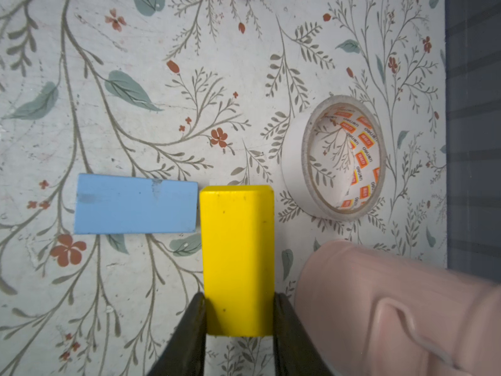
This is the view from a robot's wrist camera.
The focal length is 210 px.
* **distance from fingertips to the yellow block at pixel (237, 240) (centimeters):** 3
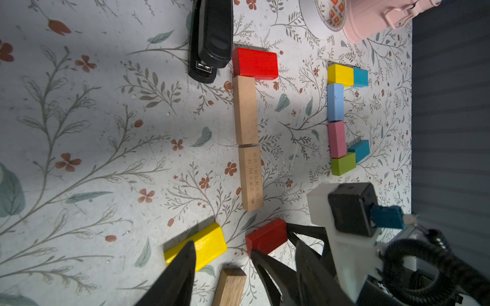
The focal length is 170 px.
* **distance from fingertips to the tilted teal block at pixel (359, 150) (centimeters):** 35
